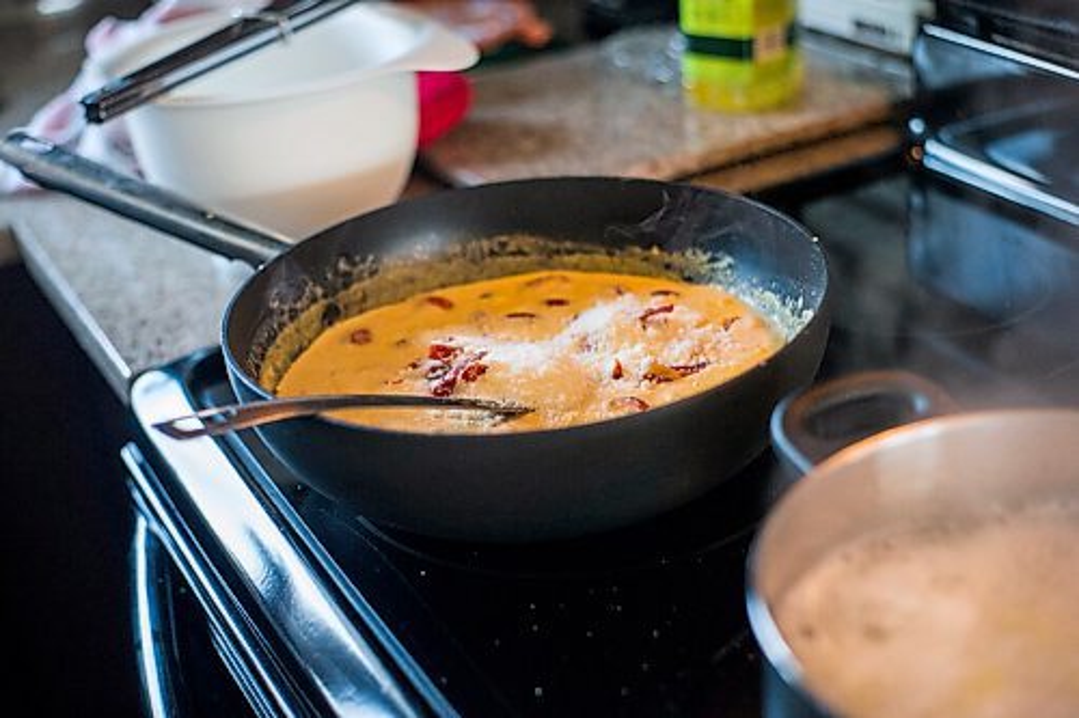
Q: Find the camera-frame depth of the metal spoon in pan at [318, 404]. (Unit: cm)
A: 96.1 centimeters from the camera.
